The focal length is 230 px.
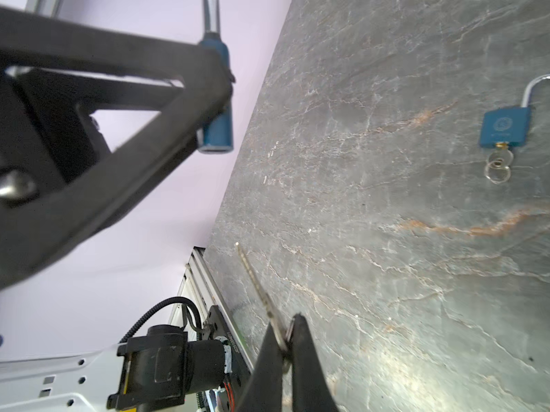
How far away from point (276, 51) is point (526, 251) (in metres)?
0.551

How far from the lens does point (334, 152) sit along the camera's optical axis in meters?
0.303

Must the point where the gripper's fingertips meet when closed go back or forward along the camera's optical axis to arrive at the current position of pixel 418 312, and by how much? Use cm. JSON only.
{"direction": "forward", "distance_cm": 9.0}

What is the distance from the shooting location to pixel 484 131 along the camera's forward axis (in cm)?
16.7

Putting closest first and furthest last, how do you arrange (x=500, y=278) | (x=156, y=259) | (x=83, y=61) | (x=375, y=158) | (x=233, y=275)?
(x=83, y=61), (x=500, y=278), (x=375, y=158), (x=233, y=275), (x=156, y=259)

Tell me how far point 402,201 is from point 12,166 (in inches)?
9.64

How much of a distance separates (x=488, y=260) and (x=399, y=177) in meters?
0.095

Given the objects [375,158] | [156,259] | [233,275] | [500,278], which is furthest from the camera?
[156,259]

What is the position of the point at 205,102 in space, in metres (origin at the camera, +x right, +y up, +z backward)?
(-0.023, 0.032, -0.076)

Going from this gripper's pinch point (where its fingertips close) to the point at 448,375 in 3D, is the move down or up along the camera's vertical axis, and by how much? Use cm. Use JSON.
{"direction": "down", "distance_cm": 6.6}

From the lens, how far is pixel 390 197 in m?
0.227

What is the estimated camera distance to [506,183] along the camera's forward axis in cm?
15.8

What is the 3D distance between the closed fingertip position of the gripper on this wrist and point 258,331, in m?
0.280

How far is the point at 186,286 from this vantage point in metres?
0.621

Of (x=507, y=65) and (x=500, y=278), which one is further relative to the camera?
(x=507, y=65)

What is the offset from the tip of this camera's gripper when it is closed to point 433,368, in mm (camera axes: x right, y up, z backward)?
(115, -66, -74)

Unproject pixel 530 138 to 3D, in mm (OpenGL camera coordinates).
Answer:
(180, 44, -153)

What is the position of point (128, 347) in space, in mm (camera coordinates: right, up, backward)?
(-178, -161, -296)

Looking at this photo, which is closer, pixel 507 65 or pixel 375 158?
pixel 507 65

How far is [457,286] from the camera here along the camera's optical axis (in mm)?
169

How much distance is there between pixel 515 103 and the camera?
16.3 cm

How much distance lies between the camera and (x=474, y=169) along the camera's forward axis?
0.575 feet

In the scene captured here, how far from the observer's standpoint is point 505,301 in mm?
146

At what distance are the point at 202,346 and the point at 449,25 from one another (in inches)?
18.56

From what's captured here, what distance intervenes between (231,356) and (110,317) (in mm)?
418

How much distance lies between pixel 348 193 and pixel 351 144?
2.37 inches

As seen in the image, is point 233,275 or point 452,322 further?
point 233,275
